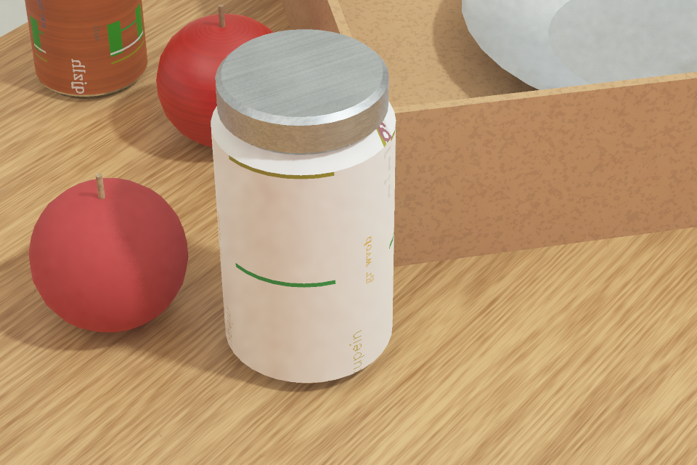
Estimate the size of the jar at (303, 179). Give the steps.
Physical span ≈ 12.8 cm
Endpoints: (303, 29), (303, 382)
Apparent span = 382 − 29 = 353 px
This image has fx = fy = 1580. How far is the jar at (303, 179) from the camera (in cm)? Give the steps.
Distance = focal length × physical span ÷ apparent span = 1580 × 12.8 ÷ 353 = 57.3 cm
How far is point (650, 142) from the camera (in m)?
0.628
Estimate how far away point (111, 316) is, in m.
0.584
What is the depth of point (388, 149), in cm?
53.8
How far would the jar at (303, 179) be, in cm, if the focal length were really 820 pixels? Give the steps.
Distance = focal length × physical span ÷ apparent span = 820 × 12.8 ÷ 353 = 29.7 cm
